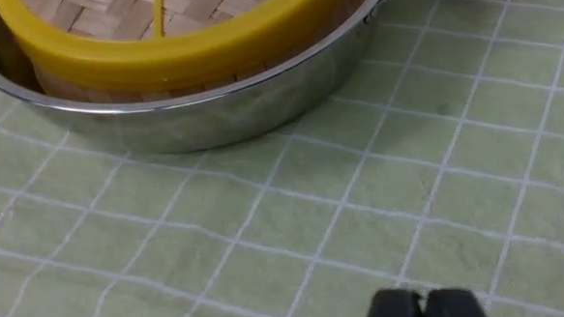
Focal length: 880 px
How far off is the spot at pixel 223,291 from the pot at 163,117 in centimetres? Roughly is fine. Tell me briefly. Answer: About 10 cm, straight-line.
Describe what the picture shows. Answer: A shiny metal basin holding a woven item with a thick yellow rim sits on a green checked surface, with dark gripper tips at the bottom edge.
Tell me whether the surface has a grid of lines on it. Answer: Yes, the surface is covered with a grid of pale lines.
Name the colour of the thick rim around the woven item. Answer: The thick rim is yellow.
